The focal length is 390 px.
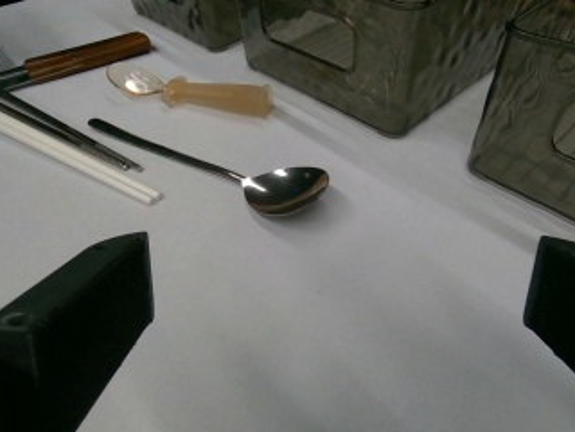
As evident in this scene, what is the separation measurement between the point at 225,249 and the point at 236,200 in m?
0.033

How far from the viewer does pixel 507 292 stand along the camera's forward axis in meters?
0.161

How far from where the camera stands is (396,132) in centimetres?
23.2

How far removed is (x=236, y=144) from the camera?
24.2 centimetres

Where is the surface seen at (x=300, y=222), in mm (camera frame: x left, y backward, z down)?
(-7, -196, 3)

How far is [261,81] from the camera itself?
0.290 metres

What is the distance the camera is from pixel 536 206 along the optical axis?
0.192 meters

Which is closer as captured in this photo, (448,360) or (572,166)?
(448,360)

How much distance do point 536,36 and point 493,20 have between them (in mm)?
104

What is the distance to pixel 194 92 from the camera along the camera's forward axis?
0.271 m

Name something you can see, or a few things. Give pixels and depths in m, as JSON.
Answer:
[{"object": "tan handle", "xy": [216, 94], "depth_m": 0.264}, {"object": "metal spoon", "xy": [284, 189], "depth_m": 0.195}]

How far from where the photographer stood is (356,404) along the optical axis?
0.443 feet

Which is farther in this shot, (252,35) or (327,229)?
(252,35)

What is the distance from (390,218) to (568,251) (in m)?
0.114

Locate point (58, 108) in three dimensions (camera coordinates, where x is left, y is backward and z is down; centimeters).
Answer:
(16.9, -29.1, -7.9)

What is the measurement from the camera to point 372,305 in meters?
0.162

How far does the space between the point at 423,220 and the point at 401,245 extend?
2.0 cm

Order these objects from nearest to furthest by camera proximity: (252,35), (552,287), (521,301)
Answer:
(552,287), (521,301), (252,35)
